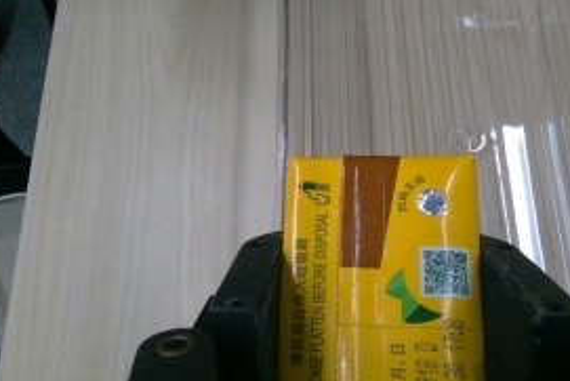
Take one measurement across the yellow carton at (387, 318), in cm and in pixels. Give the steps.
Actual size ≈ 3.2 cm
Edges: (282, 318), (480, 318)
Apparent size = 480 − 282 = 198 px
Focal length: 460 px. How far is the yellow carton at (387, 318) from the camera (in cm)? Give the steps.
Distance = focal length × actual size ÷ apparent size = 460 × 3.2 ÷ 198 = 7.4 cm
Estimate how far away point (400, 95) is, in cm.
23.1
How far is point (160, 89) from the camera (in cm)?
23.9
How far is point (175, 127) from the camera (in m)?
0.232
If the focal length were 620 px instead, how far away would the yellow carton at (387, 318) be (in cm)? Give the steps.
Distance = focal length × actual size ÷ apparent size = 620 × 3.2 ÷ 198 = 10.0 cm
